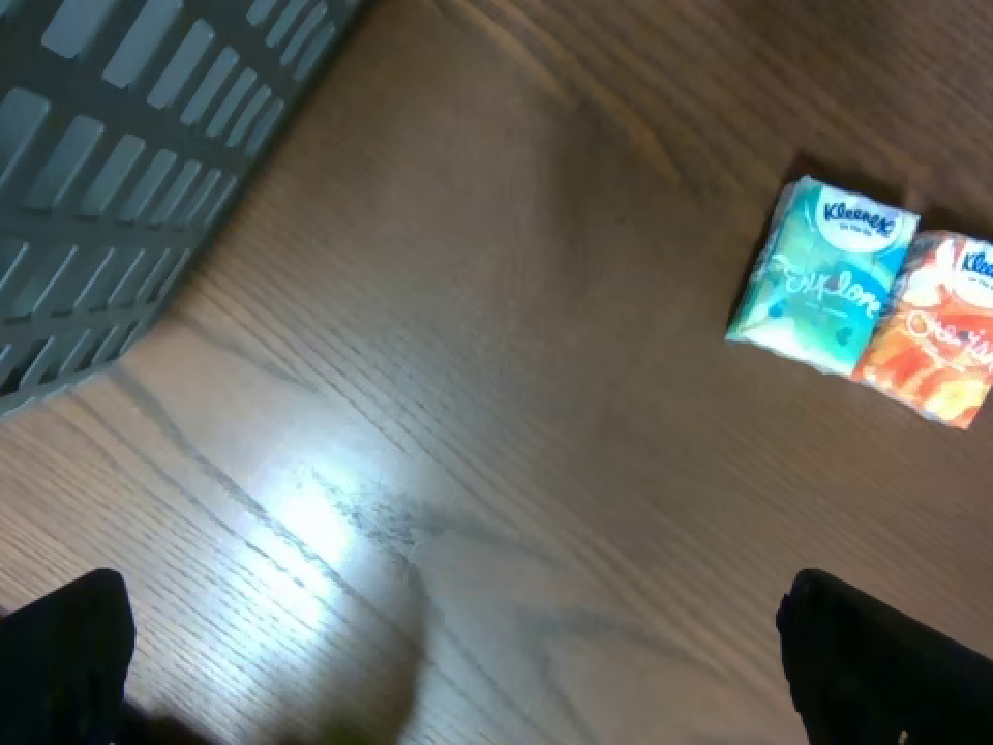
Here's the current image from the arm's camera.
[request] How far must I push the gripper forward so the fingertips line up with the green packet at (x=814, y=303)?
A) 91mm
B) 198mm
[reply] B
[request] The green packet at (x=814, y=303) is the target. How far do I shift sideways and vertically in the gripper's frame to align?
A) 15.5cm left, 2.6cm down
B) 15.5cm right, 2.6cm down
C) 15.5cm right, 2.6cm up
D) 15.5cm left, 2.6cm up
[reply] B
